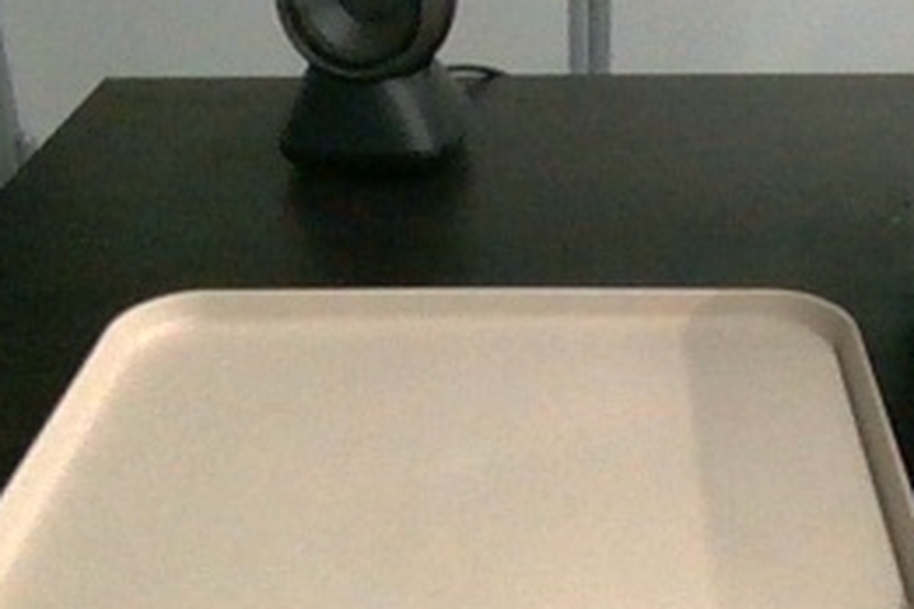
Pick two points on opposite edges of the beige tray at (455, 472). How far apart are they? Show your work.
Physical size ≈ 30.1 cm
Opposite edges: (15, 472), (905, 472)
Apparent size = 905 − 15 = 890 px
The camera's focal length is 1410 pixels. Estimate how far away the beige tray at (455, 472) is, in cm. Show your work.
Depth = focal length × physical size / apparent size = 1410 × 30.1 / 890 = 47.7 cm
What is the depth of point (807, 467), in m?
0.49
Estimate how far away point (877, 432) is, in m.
0.50
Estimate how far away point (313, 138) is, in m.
0.72
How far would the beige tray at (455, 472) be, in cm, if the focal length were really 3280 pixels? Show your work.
Depth = focal length × physical size / apparent size = 3280 × 30.1 / 890 = 110.9 cm
